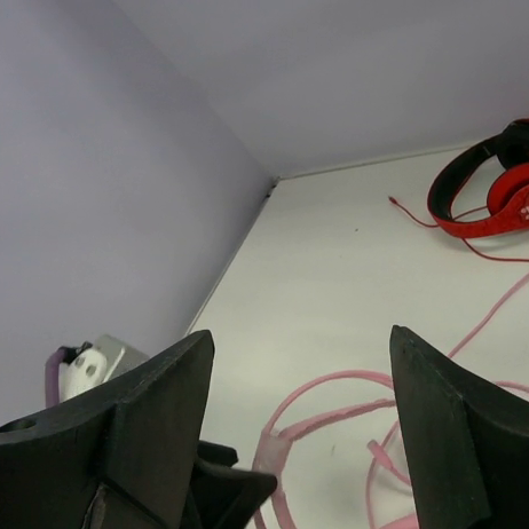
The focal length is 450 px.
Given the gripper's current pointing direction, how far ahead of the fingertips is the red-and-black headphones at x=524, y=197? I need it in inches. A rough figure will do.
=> The red-and-black headphones at x=524, y=197: 12 inches.
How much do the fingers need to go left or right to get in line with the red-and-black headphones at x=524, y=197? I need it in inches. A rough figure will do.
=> Looks like 10 inches to the right.
